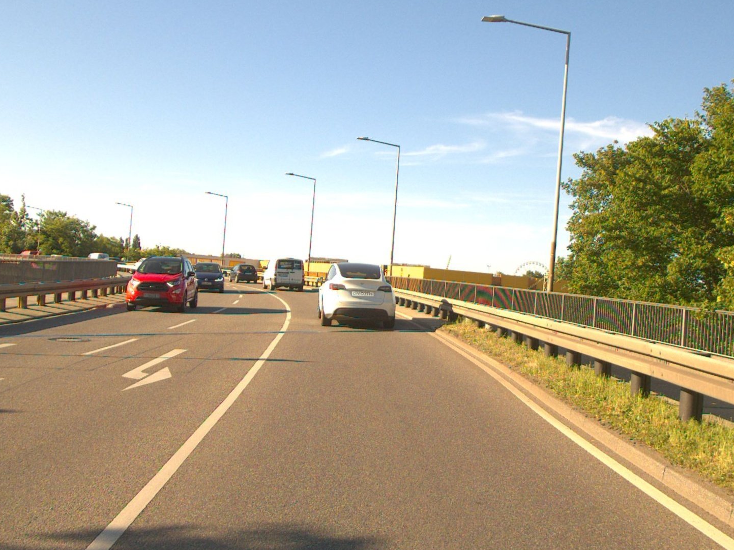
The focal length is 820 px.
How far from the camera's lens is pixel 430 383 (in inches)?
437

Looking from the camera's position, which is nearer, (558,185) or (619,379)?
(619,379)

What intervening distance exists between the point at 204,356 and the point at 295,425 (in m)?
6.13

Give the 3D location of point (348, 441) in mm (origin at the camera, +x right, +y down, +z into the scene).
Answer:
(-162, 1400, 7246)

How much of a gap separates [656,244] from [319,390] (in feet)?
49.4

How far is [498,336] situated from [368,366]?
4866 mm

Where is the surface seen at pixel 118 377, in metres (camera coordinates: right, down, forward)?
(-3.33, 1.31, 11.07)

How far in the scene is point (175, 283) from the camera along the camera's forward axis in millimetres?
25479

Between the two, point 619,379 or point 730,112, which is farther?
point 730,112

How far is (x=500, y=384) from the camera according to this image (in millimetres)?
11177

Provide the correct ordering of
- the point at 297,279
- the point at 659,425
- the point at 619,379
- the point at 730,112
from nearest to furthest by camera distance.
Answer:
the point at 659,425 → the point at 619,379 → the point at 730,112 → the point at 297,279

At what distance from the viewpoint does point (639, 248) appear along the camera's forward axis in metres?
23.0

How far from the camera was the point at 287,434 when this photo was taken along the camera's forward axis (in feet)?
24.6

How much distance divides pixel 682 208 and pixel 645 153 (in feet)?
5.50

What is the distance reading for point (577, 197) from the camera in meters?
25.9

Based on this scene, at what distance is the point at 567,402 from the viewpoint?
9030mm

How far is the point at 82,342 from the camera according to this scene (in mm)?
15475

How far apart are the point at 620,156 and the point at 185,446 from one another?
2199 centimetres

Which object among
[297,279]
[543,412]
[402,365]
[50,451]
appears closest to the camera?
[50,451]

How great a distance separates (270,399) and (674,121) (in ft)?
54.1

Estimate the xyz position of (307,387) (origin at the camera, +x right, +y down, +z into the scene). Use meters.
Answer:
(-0.76, 1.37, 10.53)

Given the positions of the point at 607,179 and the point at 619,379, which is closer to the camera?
the point at 619,379

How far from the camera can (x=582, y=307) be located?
2072 cm
